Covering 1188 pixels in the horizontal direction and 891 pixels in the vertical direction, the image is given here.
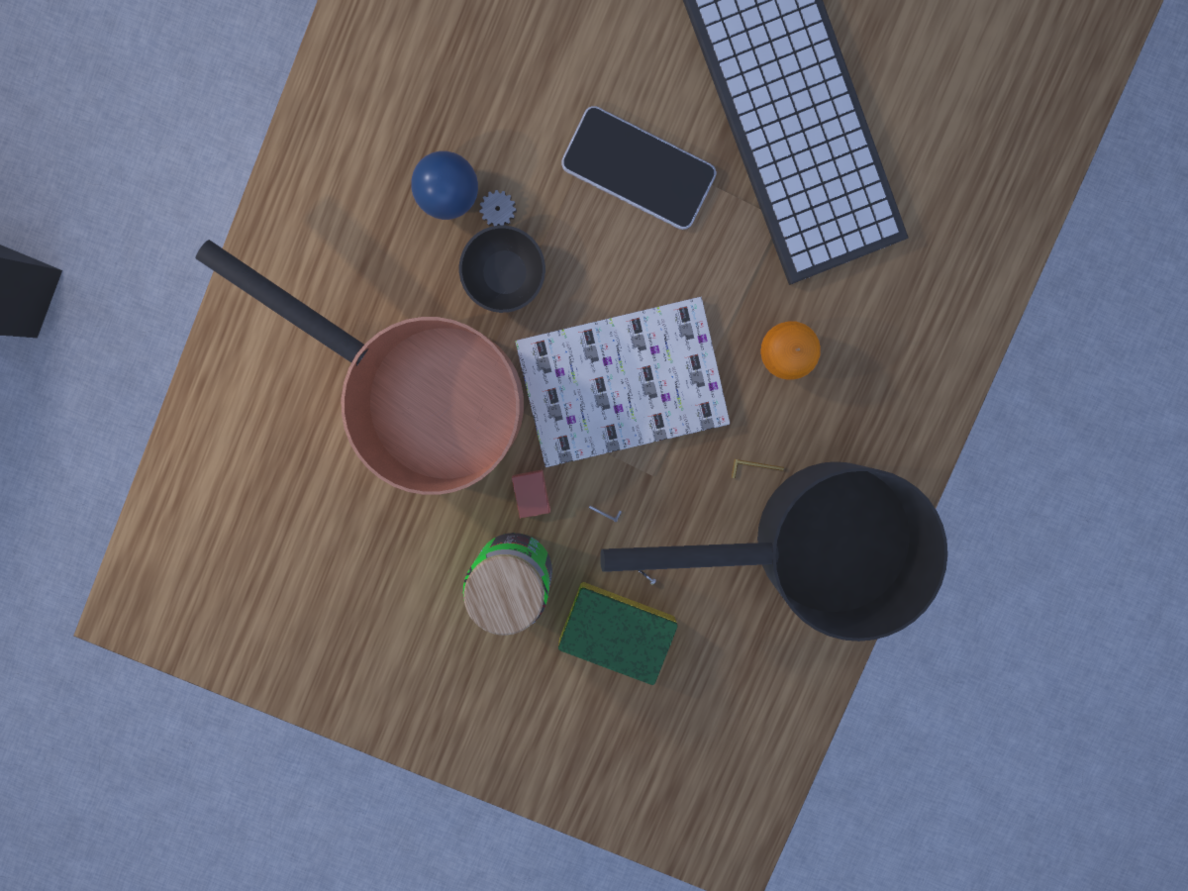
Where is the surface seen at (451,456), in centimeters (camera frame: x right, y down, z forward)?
(-15.0, 1.2, 96.5)

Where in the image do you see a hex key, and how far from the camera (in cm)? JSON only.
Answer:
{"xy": [753, 464], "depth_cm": 96.9}

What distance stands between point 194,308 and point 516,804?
1.180 meters

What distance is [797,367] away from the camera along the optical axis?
915 millimetres

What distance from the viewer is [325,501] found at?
3.196ft

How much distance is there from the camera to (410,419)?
3.155ft

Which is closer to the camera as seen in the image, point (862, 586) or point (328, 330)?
point (328, 330)

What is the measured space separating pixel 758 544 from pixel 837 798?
1.131 meters

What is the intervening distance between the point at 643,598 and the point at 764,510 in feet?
0.526

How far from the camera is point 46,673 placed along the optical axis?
1.771 meters

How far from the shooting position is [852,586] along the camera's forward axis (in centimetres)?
97.8

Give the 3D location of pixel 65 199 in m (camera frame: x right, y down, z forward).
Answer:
(-0.988, -0.460, 1.706)

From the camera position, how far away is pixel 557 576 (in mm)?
981

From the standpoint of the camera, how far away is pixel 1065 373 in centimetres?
173.5

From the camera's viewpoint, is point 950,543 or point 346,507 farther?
point 950,543

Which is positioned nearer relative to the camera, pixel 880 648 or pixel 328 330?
pixel 328 330

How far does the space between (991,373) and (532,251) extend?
0.501 m

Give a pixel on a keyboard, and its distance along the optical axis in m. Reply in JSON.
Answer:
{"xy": [798, 131], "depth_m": 0.933}

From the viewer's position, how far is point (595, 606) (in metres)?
0.950
